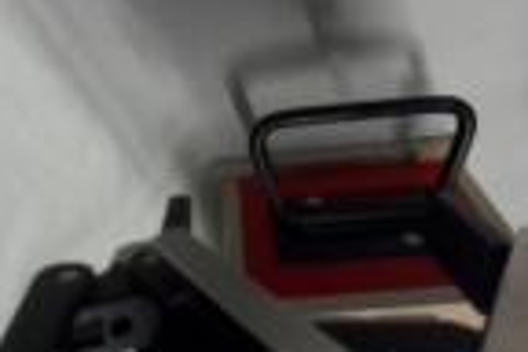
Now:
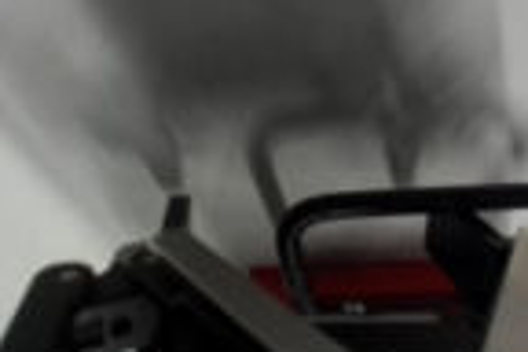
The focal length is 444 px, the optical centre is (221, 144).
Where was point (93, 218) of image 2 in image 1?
out of view
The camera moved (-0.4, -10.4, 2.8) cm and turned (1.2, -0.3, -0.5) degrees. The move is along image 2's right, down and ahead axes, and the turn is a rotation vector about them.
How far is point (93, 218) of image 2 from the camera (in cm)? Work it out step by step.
Match in image 1: out of view, so can't triangulate
Depth ~ 17.8 cm
